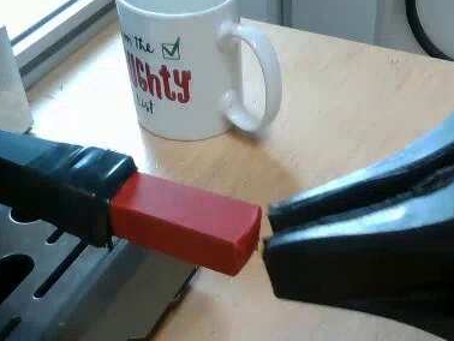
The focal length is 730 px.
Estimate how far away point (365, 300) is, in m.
0.22
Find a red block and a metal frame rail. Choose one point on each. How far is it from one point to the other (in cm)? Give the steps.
Red block: at (184, 221), depth ≈ 23.1 cm
Metal frame rail: at (63, 16), depth ≈ 59.4 cm
Difference across the image ≈ 24.2 cm
Depth difference = 59.4 − 23.1 = 36.3 cm
Total distance = √(difference across the image² + depth difference²) = √(24.2² + 36.3²) = 43.6 cm
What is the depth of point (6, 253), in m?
0.35
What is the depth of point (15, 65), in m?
0.49
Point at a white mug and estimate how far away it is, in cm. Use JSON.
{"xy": [178, 47], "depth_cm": 47.0}
